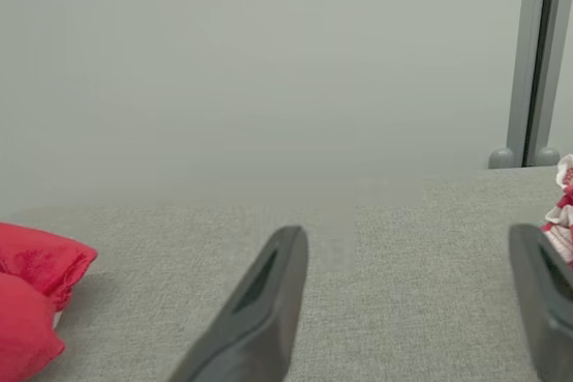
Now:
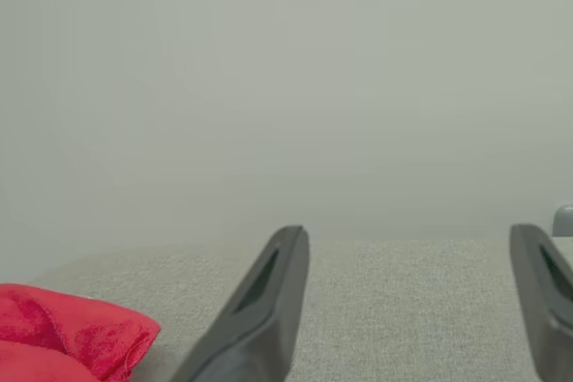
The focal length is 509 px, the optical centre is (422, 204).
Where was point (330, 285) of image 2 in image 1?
[263, 216]
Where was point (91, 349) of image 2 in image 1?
[30, 271]
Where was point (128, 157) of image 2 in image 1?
[60, 120]
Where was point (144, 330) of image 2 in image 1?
[80, 253]
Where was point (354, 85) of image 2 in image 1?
[286, 37]
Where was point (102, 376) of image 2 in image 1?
[44, 291]
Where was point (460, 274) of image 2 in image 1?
[387, 201]
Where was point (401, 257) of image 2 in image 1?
[333, 190]
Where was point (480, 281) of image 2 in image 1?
[404, 205]
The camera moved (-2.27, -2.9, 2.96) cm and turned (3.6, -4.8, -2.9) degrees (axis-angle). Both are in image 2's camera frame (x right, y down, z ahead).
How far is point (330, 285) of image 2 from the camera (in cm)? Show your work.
In image 1: (263, 216)
Lens distortion: small
Without the rotation = (263, 216) rotated by (-3.6, 4.8, 2.9) degrees = (307, 241)
Disparity in y = 241 - 285 = -44 px
Pixels from centre = 241 - 204 = 37 px
Depth = (focal length · move down - pixels from centre · move ahead) / disparity = (509 · (-2.9) - 37 · 2.96) / (-44) = (-1476.1 - 109.52) / (-44) = -1585.62 / (-44) = 36.0 cm
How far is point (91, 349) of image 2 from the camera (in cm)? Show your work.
In image 1: (30, 271)
Lens distortion: too large to triangulate
Estimated depth ≈ 24.7 cm
